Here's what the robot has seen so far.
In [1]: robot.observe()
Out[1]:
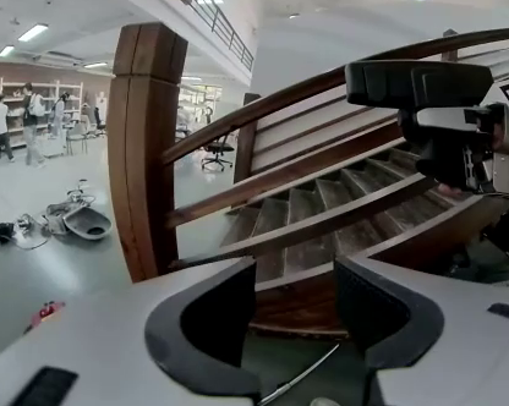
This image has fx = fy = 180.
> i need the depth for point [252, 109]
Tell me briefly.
The distance between the lens and point [252, 109] is 42.7 centimetres.
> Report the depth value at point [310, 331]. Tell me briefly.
Judging by eye, point [310, 331] is 89.0 centimetres from the camera.
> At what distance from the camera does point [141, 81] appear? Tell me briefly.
Point [141, 81] lies at roughly 39.9 centimetres from the camera.
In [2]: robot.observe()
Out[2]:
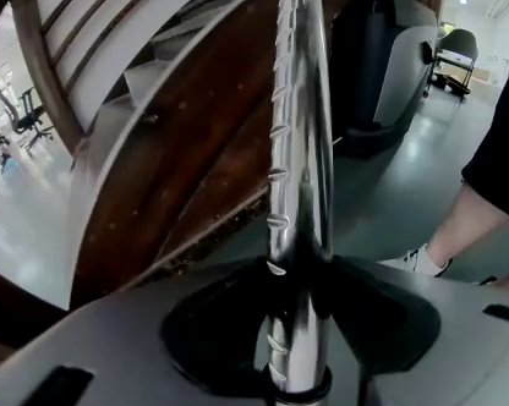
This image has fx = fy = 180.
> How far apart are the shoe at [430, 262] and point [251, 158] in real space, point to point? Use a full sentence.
The shoe at [430, 262] and point [251, 158] sit about 55.0 centimetres from each other.
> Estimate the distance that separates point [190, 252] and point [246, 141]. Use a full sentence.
The segment joining point [190, 252] and point [246, 141] has a length of 35.1 centimetres.
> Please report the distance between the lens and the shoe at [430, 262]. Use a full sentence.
From the lens, the shoe at [430, 262] is about 33.8 centimetres away.
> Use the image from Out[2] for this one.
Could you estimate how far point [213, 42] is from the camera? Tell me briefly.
Looking through the camera, point [213, 42] is about 25.9 centimetres away.
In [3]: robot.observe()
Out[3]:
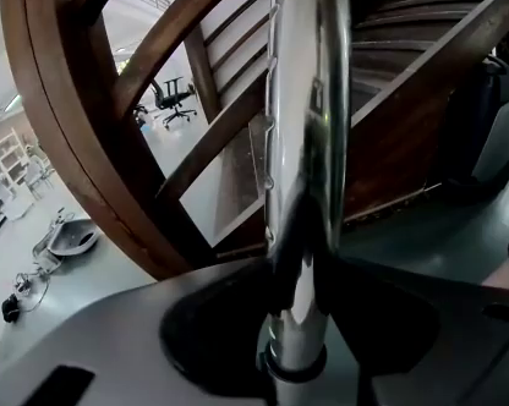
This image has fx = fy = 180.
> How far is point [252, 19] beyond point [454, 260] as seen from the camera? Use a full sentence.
The distance from the camera to point [252, 19] minus the distance to point [454, 260] comes out to 57.1 centimetres.
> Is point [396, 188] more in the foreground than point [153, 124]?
yes
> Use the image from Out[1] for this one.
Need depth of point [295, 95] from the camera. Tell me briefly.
In camera coordinates, point [295, 95] has a depth of 39.9 centimetres.
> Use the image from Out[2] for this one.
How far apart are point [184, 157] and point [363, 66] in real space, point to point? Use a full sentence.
The segment joining point [184, 157] and point [363, 66] has a length of 59.8 centimetres.
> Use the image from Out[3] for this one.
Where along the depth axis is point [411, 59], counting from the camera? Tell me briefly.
The scene depth at point [411, 59] is 40.5 centimetres.
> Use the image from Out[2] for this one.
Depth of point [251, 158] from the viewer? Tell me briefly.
The distance between the lens and point [251, 158] is 49.1 centimetres.
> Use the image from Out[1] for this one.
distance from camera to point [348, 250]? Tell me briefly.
The distance from the camera to point [348, 250] is 75.2 centimetres.
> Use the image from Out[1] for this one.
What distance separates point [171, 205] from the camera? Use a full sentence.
The estimated depth of point [171, 205] from the camera is 67.1 centimetres.
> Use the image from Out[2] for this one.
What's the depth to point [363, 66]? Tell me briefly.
The camera's distance to point [363, 66] comes out to 42.2 centimetres.
